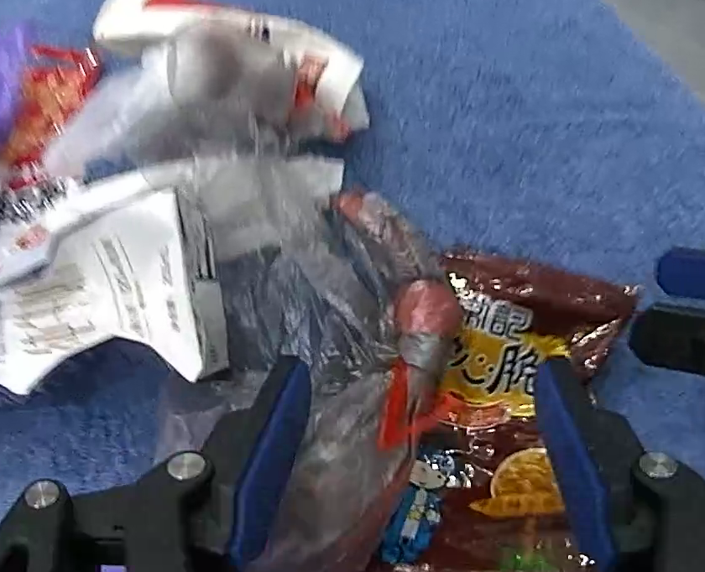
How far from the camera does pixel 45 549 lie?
0.062 metres

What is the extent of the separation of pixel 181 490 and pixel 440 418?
0.090 m

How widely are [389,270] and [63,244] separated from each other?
0.355 ft

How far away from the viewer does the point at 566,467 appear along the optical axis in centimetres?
8.9

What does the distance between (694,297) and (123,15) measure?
0.267 m

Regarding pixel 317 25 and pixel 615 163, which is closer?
pixel 615 163

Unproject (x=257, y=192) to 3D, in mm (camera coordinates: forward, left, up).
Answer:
(167, 32, 30)

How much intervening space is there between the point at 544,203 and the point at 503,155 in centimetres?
3.1

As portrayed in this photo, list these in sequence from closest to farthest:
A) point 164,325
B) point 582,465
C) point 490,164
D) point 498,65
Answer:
1. point 582,465
2. point 164,325
3. point 490,164
4. point 498,65

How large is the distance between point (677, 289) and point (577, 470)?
121 mm

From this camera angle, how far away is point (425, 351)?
0.499 ft

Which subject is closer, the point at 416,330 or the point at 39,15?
the point at 416,330

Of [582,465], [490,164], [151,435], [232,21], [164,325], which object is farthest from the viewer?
[490,164]

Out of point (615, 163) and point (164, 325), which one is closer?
point (164, 325)

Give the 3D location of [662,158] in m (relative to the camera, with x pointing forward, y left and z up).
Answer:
(0.231, -0.163, 0.066)

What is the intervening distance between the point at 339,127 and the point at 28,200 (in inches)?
5.64

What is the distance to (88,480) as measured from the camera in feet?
0.476

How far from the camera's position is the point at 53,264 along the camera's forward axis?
148 mm

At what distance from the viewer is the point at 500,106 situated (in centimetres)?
24.1

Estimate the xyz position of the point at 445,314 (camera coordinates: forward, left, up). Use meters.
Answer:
(0.157, -0.028, -0.009)

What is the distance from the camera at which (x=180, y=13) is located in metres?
0.193

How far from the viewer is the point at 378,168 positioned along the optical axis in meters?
0.215

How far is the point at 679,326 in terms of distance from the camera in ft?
0.403
